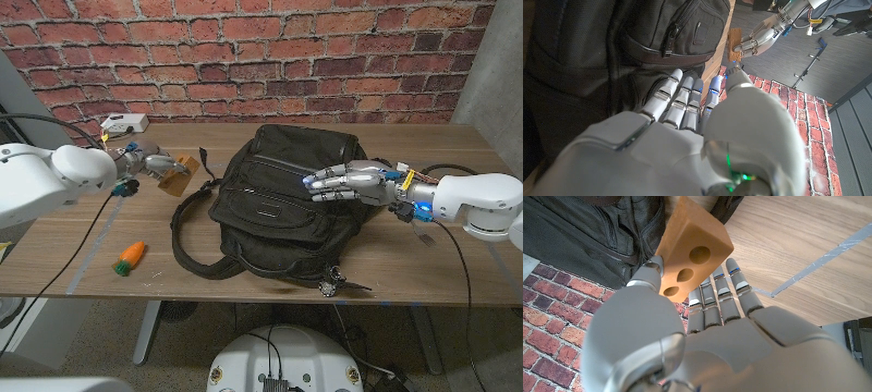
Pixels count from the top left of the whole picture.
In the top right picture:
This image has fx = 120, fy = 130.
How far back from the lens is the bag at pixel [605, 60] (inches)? 6
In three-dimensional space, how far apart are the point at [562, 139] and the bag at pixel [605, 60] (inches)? 4
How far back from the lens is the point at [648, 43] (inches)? 6
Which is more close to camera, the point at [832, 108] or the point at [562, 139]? point at [562, 139]
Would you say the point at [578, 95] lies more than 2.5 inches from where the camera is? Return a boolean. true
